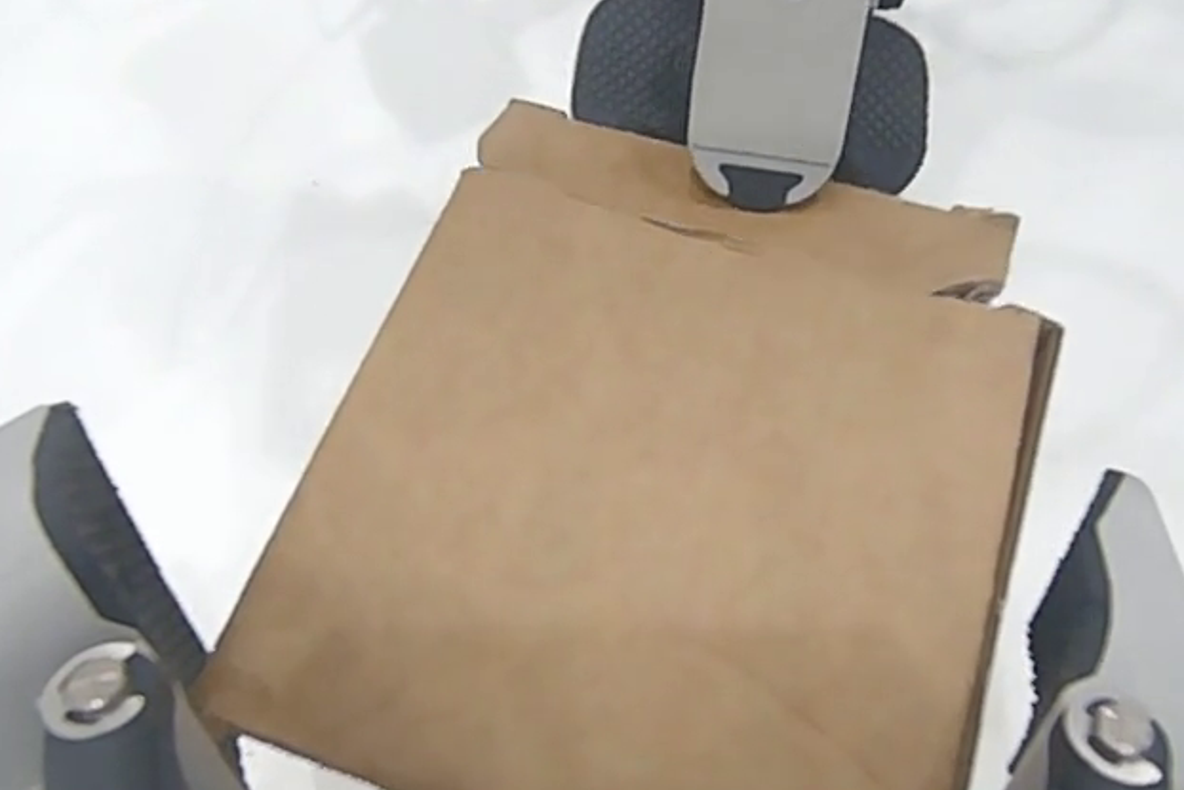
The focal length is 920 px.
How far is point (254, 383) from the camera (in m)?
0.21
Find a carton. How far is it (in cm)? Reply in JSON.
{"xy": [642, 631], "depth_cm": 10.5}
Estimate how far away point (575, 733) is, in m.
0.10
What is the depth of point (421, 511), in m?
0.11
